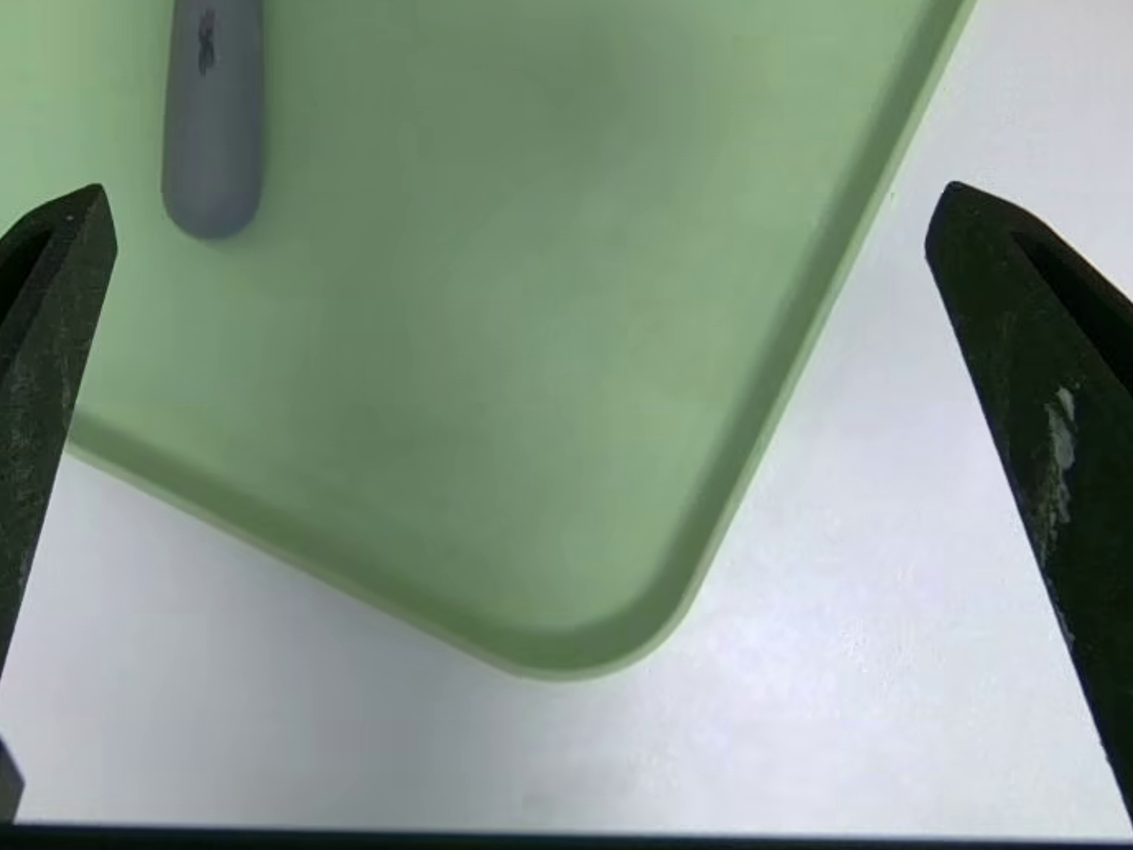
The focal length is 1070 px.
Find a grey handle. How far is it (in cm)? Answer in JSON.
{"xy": [214, 50], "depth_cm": 24.7}
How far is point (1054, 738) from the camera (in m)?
0.253
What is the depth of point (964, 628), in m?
0.255
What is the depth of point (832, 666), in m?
0.257
